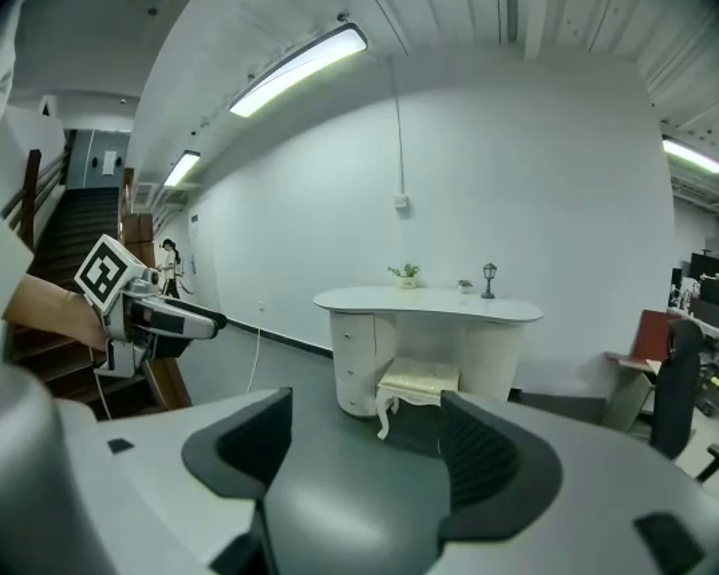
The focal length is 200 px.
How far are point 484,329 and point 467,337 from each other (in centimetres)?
12.7

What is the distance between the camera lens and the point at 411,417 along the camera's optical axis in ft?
3.766

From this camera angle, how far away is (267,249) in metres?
2.173

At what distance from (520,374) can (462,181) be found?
139.7cm

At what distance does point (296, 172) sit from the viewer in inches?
71.36

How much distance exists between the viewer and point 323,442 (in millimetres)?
988

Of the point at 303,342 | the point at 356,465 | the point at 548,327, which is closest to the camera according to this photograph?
the point at 356,465

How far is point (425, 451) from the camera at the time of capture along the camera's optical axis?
887 mm

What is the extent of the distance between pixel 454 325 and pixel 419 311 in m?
0.597

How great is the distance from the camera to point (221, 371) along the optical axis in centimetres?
169.3

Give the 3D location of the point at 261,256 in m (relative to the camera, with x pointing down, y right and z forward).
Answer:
(-0.368, -1.154, 2.240)

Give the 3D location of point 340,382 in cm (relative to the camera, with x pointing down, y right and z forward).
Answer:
(59.8, -11.9, 119.0)

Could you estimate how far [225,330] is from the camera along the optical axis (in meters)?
2.777

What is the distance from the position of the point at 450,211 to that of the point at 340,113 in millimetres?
1333

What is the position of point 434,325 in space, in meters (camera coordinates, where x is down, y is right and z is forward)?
(0.270, 0.542, 1.390)

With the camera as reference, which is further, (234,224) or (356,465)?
(234,224)

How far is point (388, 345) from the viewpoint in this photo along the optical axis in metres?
1.134

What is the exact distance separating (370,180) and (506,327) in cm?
135.9

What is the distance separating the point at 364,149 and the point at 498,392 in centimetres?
187.0

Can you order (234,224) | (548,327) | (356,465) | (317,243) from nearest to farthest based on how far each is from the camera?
(356,465)
(548,327)
(317,243)
(234,224)

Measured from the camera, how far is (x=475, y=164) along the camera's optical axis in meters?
1.100

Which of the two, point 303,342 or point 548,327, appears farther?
point 303,342
